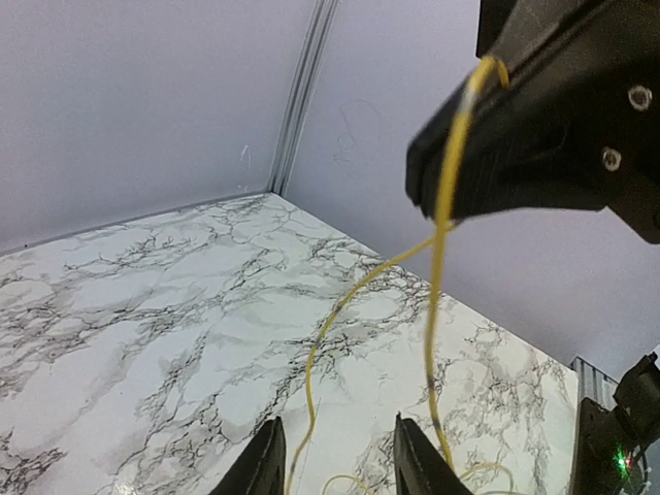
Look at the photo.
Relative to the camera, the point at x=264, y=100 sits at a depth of 25.3 in.
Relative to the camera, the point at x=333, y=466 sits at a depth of 10.3 in.
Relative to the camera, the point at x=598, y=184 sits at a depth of 3.1 in.
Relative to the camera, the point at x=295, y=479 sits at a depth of 9.5 in.
